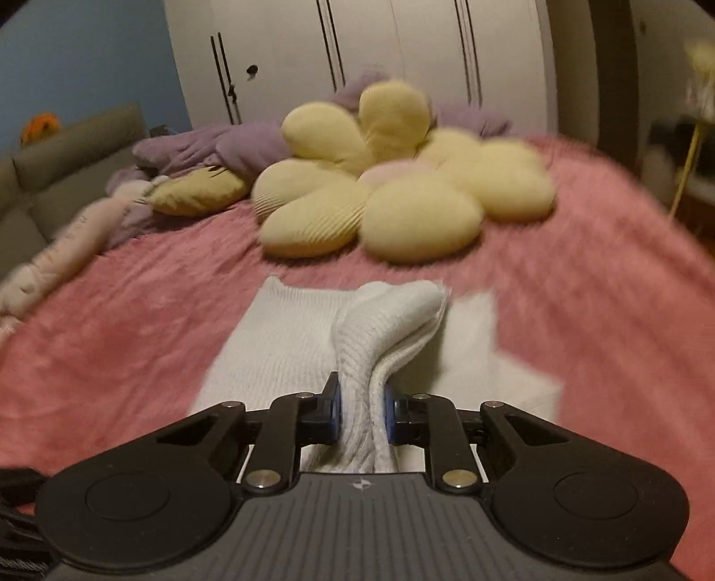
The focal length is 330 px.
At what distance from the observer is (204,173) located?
2.429 feet

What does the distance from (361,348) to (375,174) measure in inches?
18.86

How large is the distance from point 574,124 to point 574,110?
16.0cm

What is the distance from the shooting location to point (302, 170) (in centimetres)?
56.5

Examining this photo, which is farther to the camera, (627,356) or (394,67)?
(394,67)

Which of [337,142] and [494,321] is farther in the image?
[337,142]

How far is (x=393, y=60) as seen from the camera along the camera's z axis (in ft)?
5.23

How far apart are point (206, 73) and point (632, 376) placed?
2720 mm

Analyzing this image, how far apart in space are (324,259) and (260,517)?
0.40 m

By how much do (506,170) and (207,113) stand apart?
242.5 cm

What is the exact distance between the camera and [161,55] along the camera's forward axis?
1614 millimetres

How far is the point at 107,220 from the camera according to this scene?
74.1cm

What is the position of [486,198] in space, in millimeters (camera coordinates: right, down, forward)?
(164, -136, 401)

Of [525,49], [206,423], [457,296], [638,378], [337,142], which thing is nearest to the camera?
[206,423]

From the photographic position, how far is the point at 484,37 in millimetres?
1359

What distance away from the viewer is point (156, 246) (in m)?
0.68

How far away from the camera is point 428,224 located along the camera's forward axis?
0.37m

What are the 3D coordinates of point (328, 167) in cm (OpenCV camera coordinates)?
(-6.1, -24.7, 57.7)

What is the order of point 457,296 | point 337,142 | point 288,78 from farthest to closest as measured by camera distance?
1. point 288,78
2. point 337,142
3. point 457,296

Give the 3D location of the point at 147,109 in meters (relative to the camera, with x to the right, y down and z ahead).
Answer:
(-1.478, -1.333, 1.664)

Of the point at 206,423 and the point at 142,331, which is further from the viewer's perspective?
the point at 142,331

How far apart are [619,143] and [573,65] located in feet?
3.30

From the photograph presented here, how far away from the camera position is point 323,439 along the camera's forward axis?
3.59 inches
